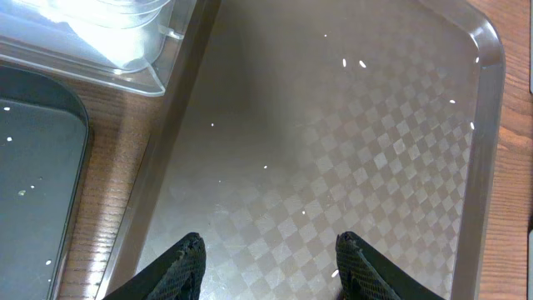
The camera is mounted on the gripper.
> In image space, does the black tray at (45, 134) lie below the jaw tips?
no
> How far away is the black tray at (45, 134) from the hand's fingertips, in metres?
0.14 m
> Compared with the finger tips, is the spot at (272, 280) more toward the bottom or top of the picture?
bottom
